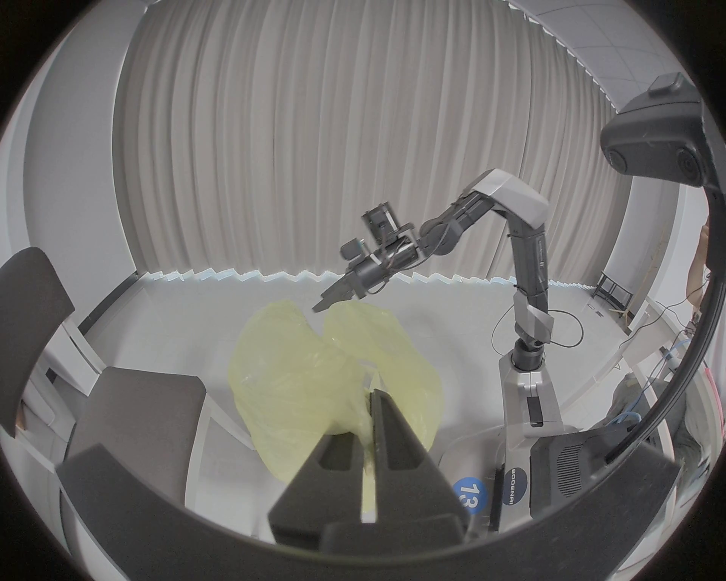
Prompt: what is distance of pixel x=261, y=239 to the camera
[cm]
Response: 129.8cm

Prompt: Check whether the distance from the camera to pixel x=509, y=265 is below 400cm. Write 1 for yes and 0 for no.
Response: 1

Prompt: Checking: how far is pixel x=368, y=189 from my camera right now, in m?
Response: 1.229m

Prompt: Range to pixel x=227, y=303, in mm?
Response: 1146mm

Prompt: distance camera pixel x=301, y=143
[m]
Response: 1.038m

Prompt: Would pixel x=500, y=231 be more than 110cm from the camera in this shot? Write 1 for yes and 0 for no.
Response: 1

